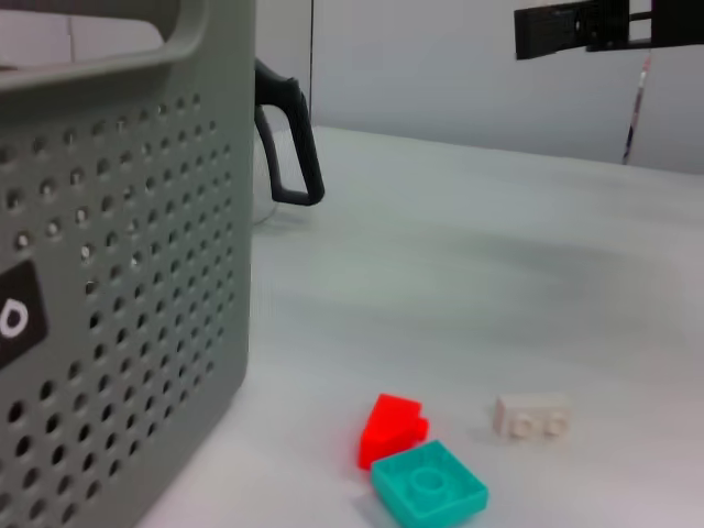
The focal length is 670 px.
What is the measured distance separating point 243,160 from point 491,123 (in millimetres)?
619

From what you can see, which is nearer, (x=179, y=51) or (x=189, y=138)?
(x=179, y=51)

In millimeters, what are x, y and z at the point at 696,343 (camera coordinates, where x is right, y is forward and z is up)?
(198, 381, -42)

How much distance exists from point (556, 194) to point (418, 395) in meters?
0.375

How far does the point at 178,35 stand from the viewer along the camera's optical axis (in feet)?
0.651

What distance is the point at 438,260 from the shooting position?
47.3cm

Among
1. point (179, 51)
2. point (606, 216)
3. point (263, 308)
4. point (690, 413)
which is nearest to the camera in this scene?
point (179, 51)

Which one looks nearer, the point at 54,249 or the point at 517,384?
the point at 54,249

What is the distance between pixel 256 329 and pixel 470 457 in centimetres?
14.3

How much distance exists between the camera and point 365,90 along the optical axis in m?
0.860

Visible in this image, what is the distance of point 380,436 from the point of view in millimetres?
268

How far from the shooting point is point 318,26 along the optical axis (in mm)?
851

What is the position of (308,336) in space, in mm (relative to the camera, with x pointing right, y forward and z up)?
(-20, 368, -37)

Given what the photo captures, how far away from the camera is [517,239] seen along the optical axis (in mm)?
520

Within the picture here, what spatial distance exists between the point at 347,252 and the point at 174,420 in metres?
0.255

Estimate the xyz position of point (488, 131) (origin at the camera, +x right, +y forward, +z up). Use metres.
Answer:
(0.178, 0.829, 0.169)

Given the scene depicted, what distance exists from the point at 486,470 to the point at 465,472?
0.026 metres

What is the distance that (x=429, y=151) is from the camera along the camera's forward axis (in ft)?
2.513

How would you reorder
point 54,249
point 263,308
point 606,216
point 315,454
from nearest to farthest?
point 54,249 → point 315,454 → point 263,308 → point 606,216

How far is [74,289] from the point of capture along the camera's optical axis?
0.176 meters

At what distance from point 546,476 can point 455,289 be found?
0.174m

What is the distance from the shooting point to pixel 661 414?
31.7 centimetres

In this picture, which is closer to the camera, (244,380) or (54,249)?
(54,249)
